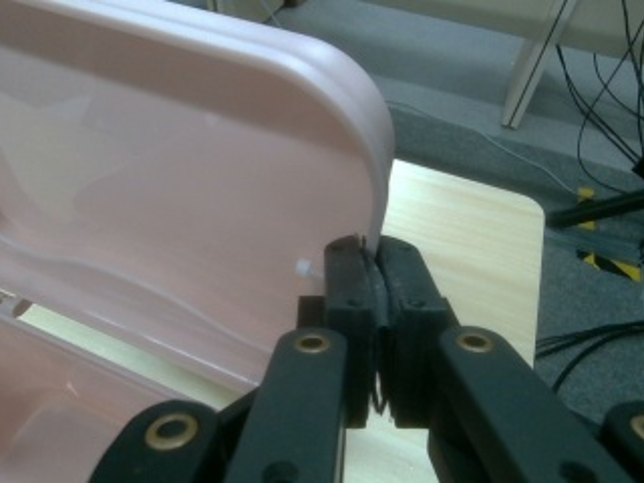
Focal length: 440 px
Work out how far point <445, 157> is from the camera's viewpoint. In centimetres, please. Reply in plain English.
It's roughly 149.2 cm from the lens.
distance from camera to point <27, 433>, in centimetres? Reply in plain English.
I'd estimate 30.7 cm.
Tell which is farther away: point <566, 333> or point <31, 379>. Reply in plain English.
It would be point <566, 333>.
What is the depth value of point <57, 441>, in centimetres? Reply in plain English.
Looks like 30.4 cm.
